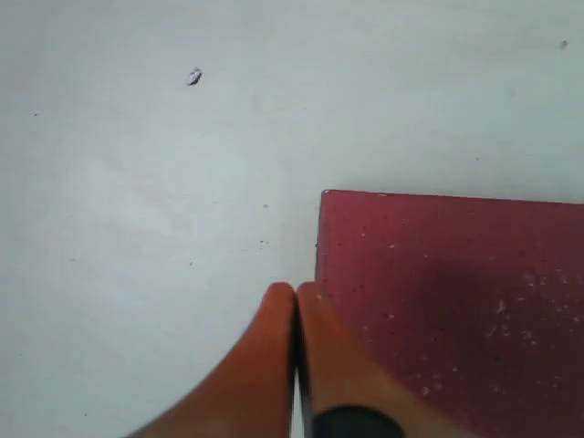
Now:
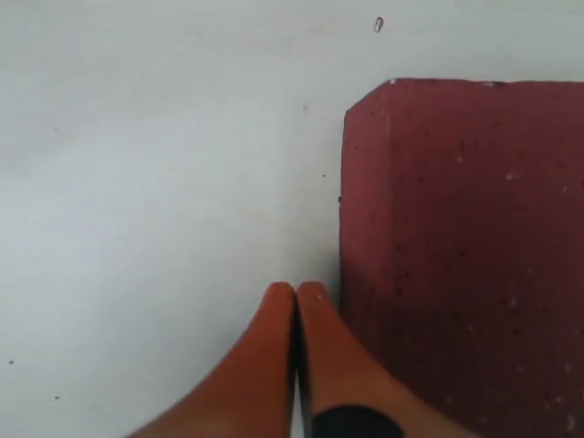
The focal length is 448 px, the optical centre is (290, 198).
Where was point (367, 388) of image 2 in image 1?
on the gripper
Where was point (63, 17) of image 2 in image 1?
[382, 31]
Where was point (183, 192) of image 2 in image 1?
[436, 138]
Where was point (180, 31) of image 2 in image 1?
[446, 43]
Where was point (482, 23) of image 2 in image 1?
out of view
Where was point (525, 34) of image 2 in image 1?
out of view
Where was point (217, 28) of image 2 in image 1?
[469, 42]
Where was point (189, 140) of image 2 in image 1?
[443, 107]
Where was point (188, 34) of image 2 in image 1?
[451, 44]
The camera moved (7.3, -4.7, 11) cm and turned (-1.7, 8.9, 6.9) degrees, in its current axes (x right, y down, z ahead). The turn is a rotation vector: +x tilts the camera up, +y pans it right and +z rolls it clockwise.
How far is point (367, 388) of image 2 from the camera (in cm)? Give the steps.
In image 1: it moves with the camera, so can't triangulate
Estimated depth: about 7.0 cm
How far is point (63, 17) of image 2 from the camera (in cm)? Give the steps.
In image 1: (382, 31)
Lens distortion: small
With the camera's turn undone = (382, 31) rotated by (1.7, -8.9, -6.9) degrees = (291, 13)
Shift in x = 291 - 63 = 228 px
Pixels from centre = 291 - 290 = 1 px
Depth = (focal length * move right - pixels from centre * move ahead) / shift = (448 * 7.3 - 1 * 11) / 228 = (3270.4 - 11) / 228 = 3259.4 / 228 = 14.3 cm
